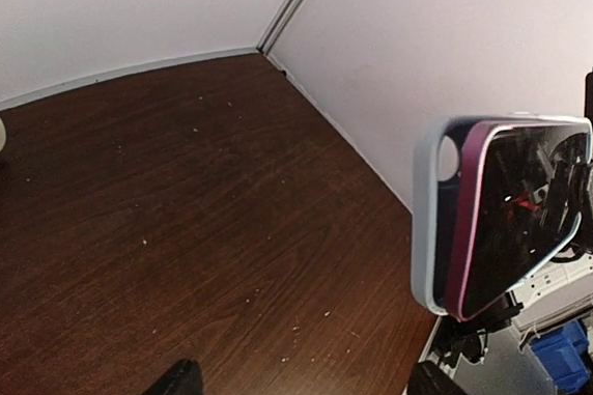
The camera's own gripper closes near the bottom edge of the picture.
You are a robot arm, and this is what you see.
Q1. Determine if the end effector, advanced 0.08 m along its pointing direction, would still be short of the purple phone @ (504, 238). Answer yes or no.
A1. No

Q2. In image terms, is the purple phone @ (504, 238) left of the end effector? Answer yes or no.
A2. No

